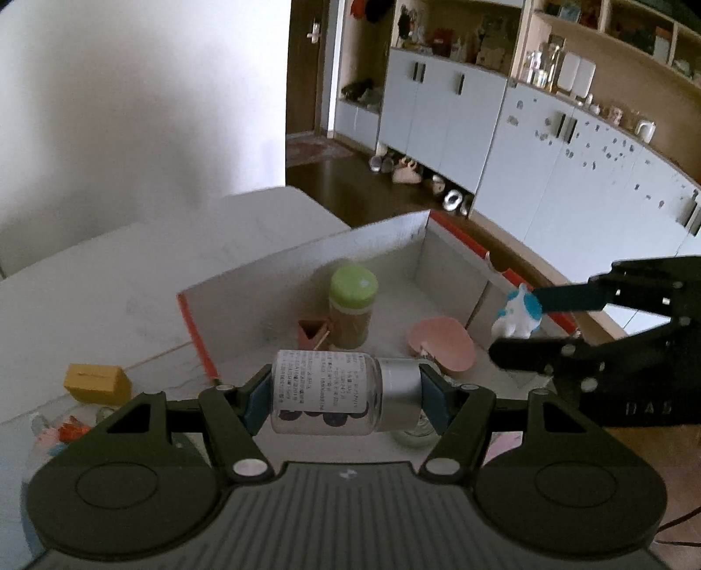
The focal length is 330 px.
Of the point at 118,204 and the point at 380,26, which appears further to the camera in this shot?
the point at 380,26

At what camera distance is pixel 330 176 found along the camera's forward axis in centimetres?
243.6

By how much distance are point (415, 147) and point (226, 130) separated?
5.324ft

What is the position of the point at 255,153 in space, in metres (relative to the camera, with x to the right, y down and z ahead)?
(-0.329, -0.567, 1.222)

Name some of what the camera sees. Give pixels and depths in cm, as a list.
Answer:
- box (302, 250): 29.2 cm

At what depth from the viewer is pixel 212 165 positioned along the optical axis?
3.762 ft

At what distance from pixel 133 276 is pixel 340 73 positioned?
2.910 metres

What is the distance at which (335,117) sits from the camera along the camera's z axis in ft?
9.431

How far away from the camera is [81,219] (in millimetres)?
930

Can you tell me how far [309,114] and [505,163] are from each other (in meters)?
1.881

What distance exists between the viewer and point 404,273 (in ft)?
1.304

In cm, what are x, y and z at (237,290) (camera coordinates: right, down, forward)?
(-8.4, -0.4, 27.3)

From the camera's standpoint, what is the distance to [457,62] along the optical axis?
5.288 feet

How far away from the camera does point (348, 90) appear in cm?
264.3

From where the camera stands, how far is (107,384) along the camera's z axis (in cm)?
25.5

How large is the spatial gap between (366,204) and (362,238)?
1.922 m

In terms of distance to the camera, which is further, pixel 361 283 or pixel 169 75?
pixel 169 75

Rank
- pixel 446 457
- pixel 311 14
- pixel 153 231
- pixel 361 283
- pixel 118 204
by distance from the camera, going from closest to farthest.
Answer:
pixel 446 457
pixel 361 283
pixel 153 231
pixel 118 204
pixel 311 14
